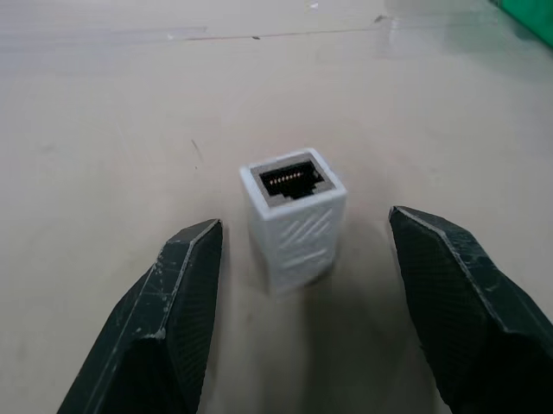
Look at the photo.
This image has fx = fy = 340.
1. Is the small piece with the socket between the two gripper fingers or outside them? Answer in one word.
Between
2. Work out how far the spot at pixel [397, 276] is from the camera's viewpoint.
9.9 cm
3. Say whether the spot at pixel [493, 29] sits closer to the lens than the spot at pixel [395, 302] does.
No
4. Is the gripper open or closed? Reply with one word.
Open
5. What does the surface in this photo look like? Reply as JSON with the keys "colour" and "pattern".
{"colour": "light beige-grey", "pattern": "plain"}
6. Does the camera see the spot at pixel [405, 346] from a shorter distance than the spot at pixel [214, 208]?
Yes
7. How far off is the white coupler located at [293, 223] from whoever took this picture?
8.3 cm
